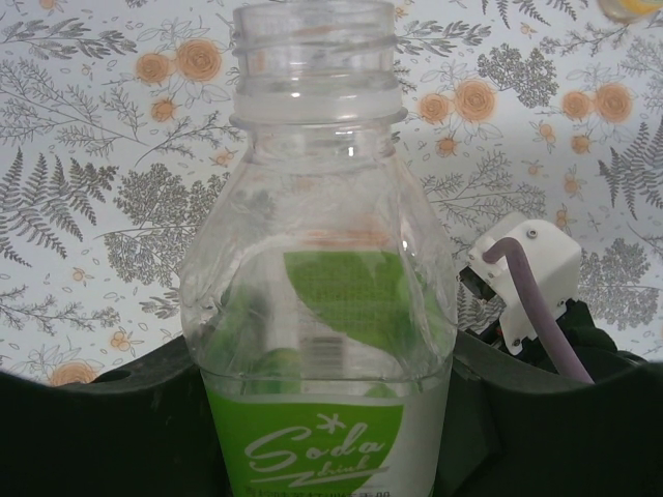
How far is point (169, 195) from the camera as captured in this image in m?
0.359

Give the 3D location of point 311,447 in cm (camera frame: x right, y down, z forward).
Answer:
(-0.3, 3.7, 7.6)

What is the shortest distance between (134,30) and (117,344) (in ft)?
0.916

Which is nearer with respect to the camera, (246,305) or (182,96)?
(246,305)

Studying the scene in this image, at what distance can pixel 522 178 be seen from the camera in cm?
39.4

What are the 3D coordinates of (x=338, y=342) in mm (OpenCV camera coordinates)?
(2, 17, 76)

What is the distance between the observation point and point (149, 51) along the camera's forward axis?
361mm

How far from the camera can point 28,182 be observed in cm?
34.7

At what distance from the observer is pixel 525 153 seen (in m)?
0.395

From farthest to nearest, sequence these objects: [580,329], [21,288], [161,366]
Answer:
[21,288]
[580,329]
[161,366]

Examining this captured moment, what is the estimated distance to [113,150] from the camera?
1.165ft

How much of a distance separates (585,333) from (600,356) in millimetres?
92

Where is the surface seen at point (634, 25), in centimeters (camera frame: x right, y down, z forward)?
(31.4, -22.9, 41.2)

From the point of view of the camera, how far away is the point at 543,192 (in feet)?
1.297

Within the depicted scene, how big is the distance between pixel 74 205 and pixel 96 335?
4.54 inches

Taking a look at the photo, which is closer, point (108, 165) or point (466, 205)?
point (108, 165)

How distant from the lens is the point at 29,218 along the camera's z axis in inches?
13.64

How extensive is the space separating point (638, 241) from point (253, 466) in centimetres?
46.4

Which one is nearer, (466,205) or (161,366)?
(161,366)

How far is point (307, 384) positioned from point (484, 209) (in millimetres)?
356

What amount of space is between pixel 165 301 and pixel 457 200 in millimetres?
284

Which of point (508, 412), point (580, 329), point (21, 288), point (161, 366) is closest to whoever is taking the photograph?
point (508, 412)

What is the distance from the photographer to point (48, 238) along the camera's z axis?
13.67 inches
